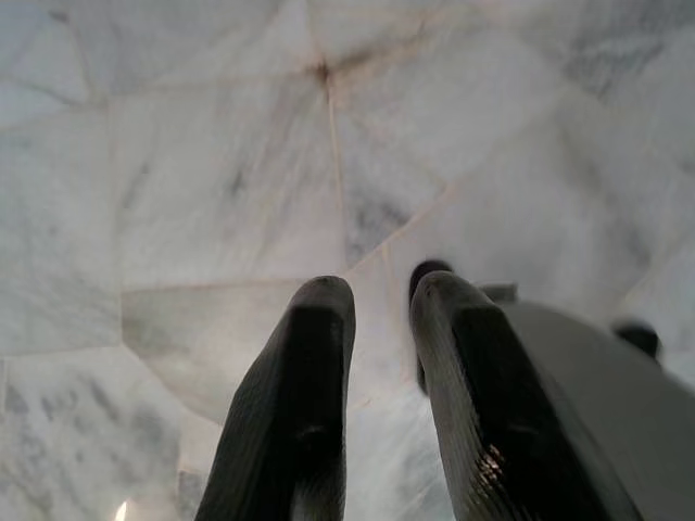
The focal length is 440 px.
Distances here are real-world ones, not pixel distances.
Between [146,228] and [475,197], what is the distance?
20.23 inches

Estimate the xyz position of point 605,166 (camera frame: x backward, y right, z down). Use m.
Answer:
(-0.632, 0.366, -0.134)

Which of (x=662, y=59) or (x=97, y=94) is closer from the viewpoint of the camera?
(x=662, y=59)

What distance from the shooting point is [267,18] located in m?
0.68

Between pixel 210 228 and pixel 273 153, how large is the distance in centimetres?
15.3

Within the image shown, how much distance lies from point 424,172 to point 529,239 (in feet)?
0.59

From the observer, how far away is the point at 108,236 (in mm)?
717

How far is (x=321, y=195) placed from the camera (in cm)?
67.0

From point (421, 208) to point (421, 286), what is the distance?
56.1 centimetres

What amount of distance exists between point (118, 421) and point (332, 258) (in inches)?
17.28

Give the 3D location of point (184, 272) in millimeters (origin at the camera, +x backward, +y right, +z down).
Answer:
(-699, -262, 21)

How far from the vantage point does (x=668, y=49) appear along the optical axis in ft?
2.04

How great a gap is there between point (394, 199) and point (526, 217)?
7.55 inches

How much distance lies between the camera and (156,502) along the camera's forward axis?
0.71 m

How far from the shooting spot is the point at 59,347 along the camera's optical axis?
72.7cm

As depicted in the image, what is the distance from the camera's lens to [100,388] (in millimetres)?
718

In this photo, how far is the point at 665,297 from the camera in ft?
2.06

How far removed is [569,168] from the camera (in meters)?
0.64

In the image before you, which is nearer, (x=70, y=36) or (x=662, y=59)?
(x=662, y=59)

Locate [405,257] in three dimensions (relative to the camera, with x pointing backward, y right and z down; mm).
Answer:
(-656, 82, -3)
